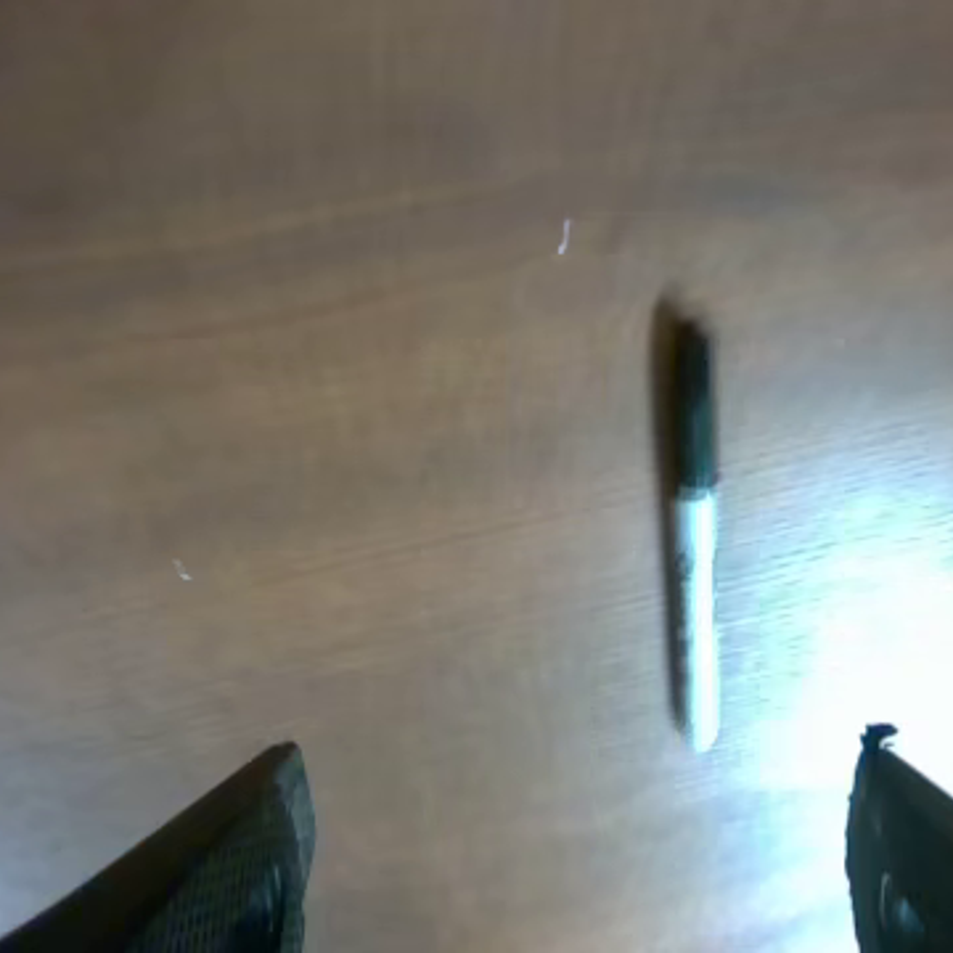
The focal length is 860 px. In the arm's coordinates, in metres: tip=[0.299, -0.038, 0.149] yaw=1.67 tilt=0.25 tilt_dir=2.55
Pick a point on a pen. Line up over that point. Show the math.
Pen: pixel (692, 356)
Where the gripper would land: (496, 465)
Gap right in the picture ≈ 0.056 m
Gap up in the picture ≈ 0.032 m
Picture right, in the arm's axes = (cos(yaw), sin(yaw)) = (cos(1.67), sin(1.67)) = (-0.099, 0.995)
Picture up, in the arm's axes = (-sin(yaw), cos(yaw)) = (-0.995, -0.099)
Move = gap right * picture right + gap up * picture up = 0.056 * (-0.099, 0.995) + 0.032 * (-0.995, -0.099) = (-0.037, 0.053) m
New position = tip + move = (0.299, -0.038) + (-0.037, 0.053) = (0.262, 0.015) m
Distance to move = sqrt((-0.037)^2 + 0.053^2) = 0.065 m
Already lined up (within 0.02 m)? 0.065 >= 0.02, so no
